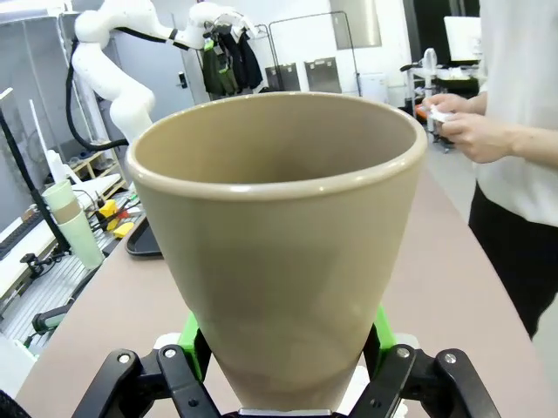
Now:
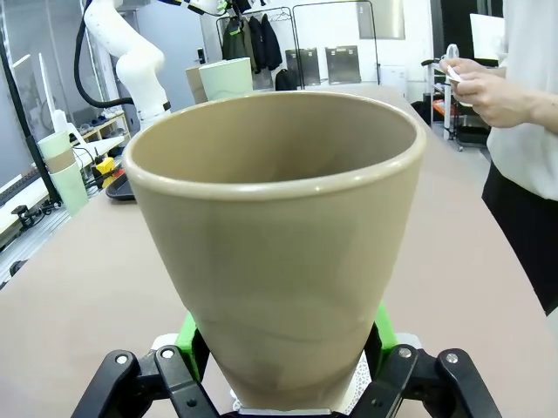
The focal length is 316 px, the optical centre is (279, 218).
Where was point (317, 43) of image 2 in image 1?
[296, 57]
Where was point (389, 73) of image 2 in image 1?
[369, 81]
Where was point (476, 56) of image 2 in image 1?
[453, 59]
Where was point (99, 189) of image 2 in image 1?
[105, 232]
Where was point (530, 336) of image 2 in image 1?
[514, 354]
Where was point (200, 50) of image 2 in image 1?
[182, 75]
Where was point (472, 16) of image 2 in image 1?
[446, 19]
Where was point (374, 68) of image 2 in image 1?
[353, 78]
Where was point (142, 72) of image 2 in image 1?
[136, 116]
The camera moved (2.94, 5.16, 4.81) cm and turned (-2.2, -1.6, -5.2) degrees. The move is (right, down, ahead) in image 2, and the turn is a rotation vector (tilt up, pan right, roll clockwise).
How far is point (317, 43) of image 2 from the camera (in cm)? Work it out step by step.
Match in image 1: (296, 57)
Lens distortion: too large to triangulate
Depth by eye ≈ 371.5 cm
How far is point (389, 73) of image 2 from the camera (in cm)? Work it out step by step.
Match in image 1: (369, 81)
Lens distortion: too large to triangulate
Depth by eye ≈ 359.8 cm
